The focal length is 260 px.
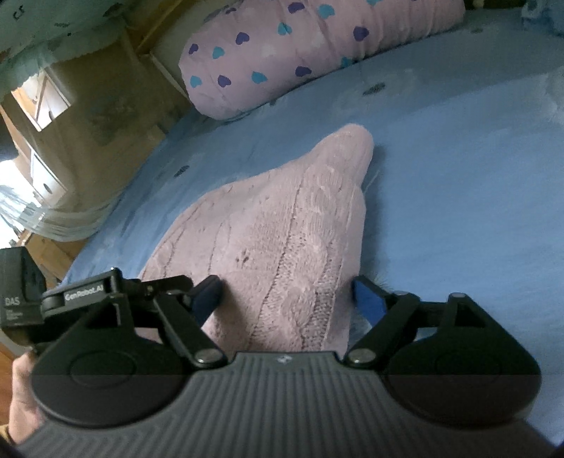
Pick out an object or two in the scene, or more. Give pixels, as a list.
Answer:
- pale curtain [35,218]

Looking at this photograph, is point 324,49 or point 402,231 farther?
point 324,49

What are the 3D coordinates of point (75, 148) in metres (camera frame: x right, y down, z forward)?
(-0.879, -0.295, 0.812)

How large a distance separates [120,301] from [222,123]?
3.028 ft

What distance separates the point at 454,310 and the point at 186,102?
1.646 m

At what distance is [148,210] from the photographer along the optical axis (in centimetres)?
65.6

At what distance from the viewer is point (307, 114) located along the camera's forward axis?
487 mm

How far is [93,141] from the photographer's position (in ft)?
2.911

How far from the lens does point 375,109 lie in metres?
0.347

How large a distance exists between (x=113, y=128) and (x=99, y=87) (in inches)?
9.37

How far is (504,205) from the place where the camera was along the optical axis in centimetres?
13.8

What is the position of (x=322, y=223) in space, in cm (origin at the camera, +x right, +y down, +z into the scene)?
(1.9, 0.2, 13.9)

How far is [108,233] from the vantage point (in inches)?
30.54

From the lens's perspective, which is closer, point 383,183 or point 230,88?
point 383,183

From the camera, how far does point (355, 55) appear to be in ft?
1.782

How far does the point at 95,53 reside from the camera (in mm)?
852

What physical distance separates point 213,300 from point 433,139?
0.787 feet

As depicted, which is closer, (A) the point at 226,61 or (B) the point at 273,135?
(B) the point at 273,135
